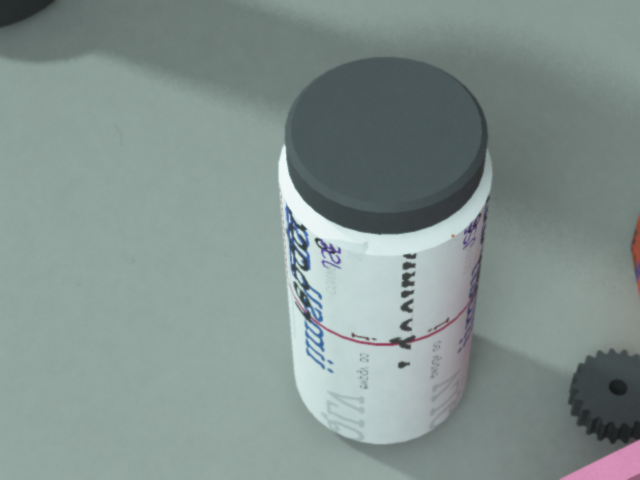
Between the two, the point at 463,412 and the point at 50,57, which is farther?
the point at 50,57

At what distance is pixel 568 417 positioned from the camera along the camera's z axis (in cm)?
51.8

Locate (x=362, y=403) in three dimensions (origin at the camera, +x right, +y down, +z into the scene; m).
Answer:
(0.015, 0.058, 0.484)

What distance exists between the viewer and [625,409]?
50.5cm

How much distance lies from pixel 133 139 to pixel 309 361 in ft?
0.558

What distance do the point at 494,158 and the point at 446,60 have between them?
6.1 centimetres

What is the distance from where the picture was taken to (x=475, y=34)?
2.090 ft

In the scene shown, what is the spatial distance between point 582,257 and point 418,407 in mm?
116

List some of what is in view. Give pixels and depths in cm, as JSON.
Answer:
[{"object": "jar", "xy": [383, 244], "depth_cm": 40.6}]

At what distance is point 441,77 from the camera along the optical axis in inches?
16.59

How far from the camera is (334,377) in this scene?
1.564ft

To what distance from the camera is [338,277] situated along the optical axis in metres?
0.423

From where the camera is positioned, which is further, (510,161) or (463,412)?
(510,161)

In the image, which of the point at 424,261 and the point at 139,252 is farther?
the point at 139,252

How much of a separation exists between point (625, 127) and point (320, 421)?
0.201 metres

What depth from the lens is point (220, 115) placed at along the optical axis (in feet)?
2.007

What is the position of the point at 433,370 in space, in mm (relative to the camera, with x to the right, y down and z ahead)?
(40, 46, 472)

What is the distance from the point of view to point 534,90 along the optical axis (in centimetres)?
61.6
